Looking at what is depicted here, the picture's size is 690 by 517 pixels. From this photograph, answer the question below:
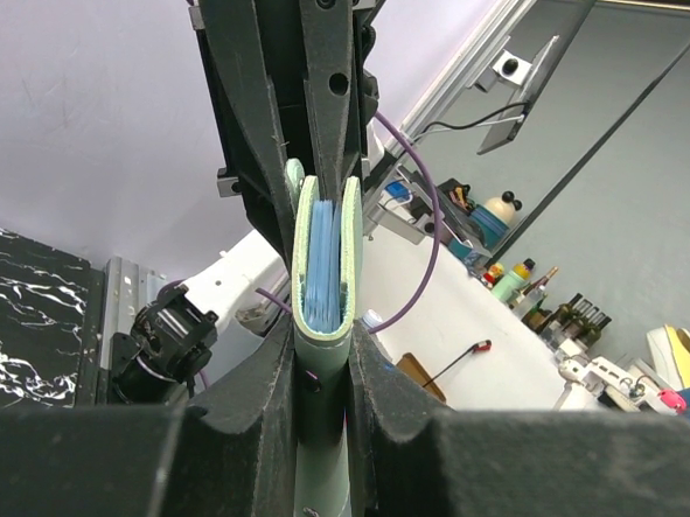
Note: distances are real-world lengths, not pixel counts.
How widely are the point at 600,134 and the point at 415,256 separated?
4.319 feet

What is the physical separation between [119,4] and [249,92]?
1.649 ft

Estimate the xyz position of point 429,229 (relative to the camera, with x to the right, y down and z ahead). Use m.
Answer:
(0.175, -0.060, 0.966)

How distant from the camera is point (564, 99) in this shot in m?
3.031

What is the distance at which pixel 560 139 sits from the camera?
9.592ft

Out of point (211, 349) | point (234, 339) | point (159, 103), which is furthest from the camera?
point (234, 339)

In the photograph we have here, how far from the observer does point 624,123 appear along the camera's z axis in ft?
9.000

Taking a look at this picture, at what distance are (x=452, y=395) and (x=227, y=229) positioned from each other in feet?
6.706

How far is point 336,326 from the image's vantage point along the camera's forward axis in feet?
0.339

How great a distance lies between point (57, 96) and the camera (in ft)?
1.902

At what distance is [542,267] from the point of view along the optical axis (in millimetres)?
2631

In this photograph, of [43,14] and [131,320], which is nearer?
[43,14]

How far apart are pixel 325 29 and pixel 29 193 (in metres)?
0.629

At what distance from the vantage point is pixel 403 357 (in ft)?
9.001

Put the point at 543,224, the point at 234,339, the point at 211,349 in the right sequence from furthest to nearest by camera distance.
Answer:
the point at 543,224 → the point at 234,339 → the point at 211,349

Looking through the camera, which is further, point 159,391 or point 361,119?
point 159,391

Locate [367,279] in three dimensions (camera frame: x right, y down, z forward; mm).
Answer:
(145, 141, 3037)

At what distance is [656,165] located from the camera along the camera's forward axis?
253.9cm

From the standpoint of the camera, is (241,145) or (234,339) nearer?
(241,145)

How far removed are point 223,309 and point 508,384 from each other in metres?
2.174

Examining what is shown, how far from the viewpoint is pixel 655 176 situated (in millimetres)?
2517

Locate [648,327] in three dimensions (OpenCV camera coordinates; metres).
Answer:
(1.455, 0.331, 2.217)

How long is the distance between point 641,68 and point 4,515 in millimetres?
3536
